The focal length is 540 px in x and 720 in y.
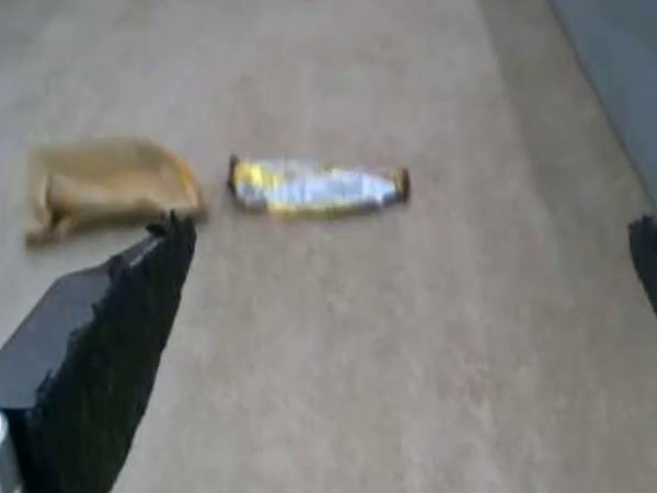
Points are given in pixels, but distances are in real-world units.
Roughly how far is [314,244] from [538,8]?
0.608 m

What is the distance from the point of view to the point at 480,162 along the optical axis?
2.011ft

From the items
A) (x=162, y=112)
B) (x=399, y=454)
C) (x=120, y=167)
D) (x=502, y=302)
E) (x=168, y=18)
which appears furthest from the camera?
(x=168, y=18)

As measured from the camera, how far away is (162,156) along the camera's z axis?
0.562m

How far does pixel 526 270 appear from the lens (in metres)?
0.494

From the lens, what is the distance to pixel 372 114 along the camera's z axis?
27.65 inches

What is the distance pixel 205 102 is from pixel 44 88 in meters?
0.253

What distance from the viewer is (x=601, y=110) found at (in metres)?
0.673

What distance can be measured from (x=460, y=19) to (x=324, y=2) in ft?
0.812

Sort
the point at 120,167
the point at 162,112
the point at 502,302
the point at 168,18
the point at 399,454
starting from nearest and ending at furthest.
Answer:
the point at 399,454, the point at 502,302, the point at 120,167, the point at 162,112, the point at 168,18

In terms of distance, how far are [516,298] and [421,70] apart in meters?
0.380

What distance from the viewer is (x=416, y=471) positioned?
0.375 meters

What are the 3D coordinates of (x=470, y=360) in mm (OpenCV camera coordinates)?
(118, 71, 433)

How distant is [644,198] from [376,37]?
458mm

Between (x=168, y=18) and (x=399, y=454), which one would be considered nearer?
(x=399, y=454)

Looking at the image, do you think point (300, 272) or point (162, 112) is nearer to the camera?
point (300, 272)

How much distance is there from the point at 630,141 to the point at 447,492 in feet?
1.368

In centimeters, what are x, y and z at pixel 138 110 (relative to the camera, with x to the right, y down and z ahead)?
(-25.7, -14.0, 74.7)

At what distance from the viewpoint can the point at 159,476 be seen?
1.278ft

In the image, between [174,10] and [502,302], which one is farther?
[174,10]

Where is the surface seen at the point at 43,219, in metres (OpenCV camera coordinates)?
(-0.282, -0.020, 0.552)

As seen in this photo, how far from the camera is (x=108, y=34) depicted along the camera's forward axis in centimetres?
92.5

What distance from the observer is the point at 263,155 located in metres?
0.651
